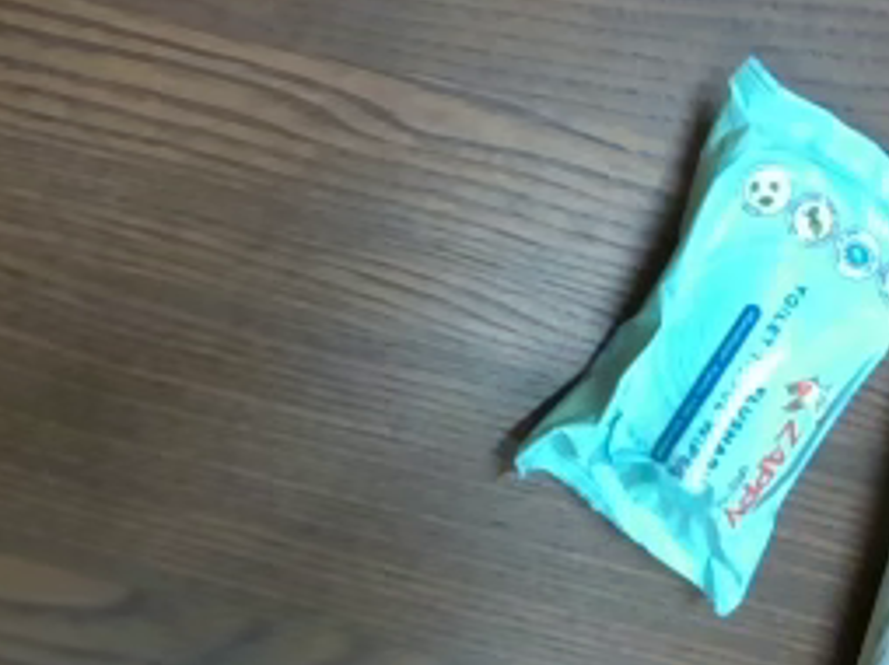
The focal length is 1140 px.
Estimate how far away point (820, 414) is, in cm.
30.9
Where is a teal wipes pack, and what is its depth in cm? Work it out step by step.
Position in the image: (824, 243)
Endpoints: (613, 524), (869, 140)
Size in pixels = √((869 − 613)² + (524 − 140)²) = 462 px
True size ≈ 12.5 cm
Distance from the camera = focal length × true size ÷ size in pixels = 1140 × 12.5 ÷ 462 = 30.8 cm
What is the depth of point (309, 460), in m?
0.343
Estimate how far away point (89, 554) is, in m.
0.348
